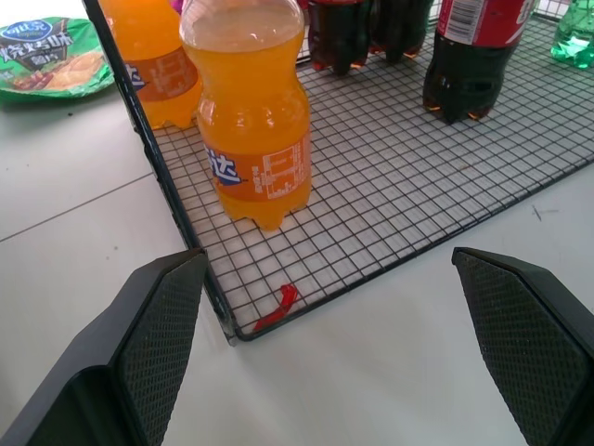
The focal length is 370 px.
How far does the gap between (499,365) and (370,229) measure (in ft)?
0.513

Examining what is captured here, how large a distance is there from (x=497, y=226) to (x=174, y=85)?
25.6 centimetres

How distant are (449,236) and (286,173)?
10.9 cm

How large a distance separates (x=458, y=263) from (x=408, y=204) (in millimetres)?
151

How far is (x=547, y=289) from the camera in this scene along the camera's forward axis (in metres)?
0.071

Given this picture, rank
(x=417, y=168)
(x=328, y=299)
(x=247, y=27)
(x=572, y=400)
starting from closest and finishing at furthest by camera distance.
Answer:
(x=572, y=400) < (x=247, y=27) < (x=328, y=299) < (x=417, y=168)

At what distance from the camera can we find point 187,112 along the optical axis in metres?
0.310

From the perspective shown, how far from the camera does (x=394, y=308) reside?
198mm

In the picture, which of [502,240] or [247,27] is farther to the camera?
[502,240]

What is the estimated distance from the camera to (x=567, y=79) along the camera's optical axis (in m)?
0.345

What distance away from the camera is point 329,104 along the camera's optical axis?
0.335 m

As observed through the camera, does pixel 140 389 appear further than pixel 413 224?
No

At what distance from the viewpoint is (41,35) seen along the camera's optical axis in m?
0.397

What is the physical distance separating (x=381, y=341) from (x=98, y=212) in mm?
209

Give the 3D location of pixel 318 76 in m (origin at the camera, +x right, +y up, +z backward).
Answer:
(0.022, 0.149, -0.368)

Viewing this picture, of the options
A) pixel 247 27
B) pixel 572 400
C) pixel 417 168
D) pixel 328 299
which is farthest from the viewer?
pixel 417 168

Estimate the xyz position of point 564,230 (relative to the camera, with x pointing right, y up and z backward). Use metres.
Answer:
(0.166, -0.004, -0.225)

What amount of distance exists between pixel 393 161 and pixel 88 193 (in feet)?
0.754

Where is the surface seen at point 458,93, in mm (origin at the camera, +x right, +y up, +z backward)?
(126, 102, -284)

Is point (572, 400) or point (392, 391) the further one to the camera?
point (392, 391)

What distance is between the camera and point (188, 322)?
8.8 cm

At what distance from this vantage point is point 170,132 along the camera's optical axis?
1.034 feet

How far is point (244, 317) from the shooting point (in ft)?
0.659
